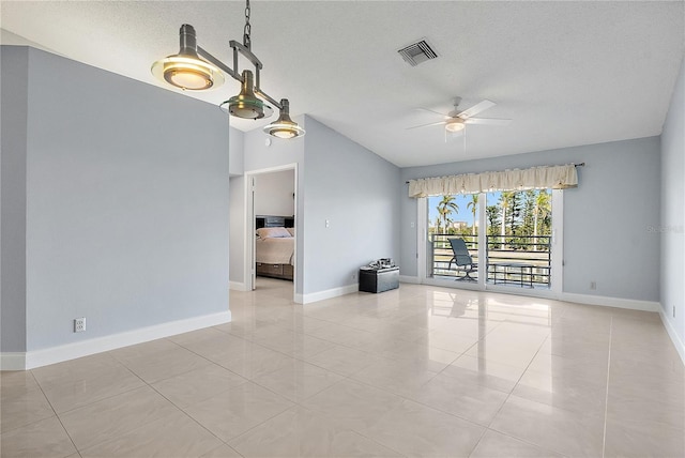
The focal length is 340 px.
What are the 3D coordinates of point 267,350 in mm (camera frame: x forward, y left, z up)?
(3031, 683, -1099)

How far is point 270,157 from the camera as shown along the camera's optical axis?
5.36m

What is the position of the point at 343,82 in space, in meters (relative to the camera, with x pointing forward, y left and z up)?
(3.86, -0.01, 1.68)

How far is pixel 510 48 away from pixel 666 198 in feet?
9.16

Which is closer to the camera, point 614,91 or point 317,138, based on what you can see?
point 614,91

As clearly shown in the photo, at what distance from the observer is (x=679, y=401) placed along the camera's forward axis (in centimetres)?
215

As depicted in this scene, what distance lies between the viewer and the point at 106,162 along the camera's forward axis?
3029mm

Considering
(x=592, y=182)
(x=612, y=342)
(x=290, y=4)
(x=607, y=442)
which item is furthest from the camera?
(x=592, y=182)

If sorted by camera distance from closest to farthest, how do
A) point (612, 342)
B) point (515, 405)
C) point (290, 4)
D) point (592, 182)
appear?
point (515, 405) → point (290, 4) → point (612, 342) → point (592, 182)

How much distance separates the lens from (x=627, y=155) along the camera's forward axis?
471 centimetres

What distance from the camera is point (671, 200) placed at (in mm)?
3533

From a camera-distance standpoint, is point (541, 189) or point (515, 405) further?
point (541, 189)

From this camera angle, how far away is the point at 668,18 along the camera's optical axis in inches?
96.4

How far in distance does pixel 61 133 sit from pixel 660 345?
573 cm

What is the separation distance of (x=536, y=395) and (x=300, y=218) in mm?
3491

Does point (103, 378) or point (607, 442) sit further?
point (103, 378)

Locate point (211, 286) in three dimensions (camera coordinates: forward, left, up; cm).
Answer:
(384, 150, -66)

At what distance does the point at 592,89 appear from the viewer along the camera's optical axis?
3516 millimetres

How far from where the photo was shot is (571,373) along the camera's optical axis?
8.38ft

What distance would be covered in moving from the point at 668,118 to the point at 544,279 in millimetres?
2773

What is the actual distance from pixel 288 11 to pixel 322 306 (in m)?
3.50

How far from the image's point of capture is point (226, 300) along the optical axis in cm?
398

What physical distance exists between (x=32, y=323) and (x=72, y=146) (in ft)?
4.84
